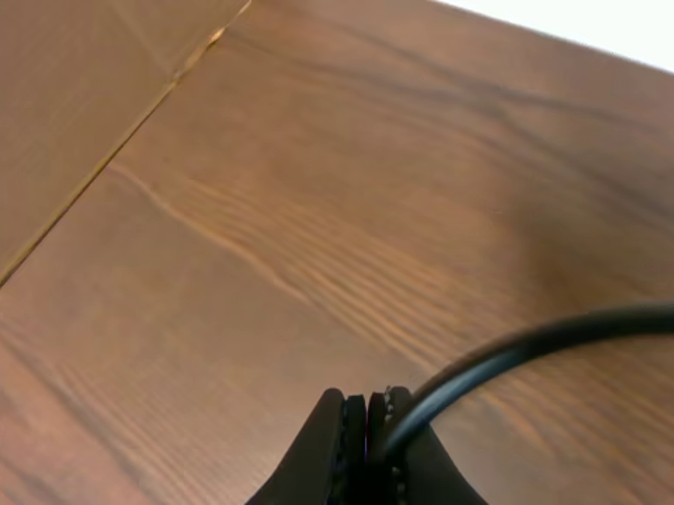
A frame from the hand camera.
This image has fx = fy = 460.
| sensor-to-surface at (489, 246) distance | 37.7 centimetres |
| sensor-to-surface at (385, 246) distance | 40.0 centimetres |
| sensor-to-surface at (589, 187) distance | 37.4 centimetres |
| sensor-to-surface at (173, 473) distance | 37.3 centimetres |
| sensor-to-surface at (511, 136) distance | 40.9 centimetres |
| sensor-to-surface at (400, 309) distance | 37.6 centimetres |
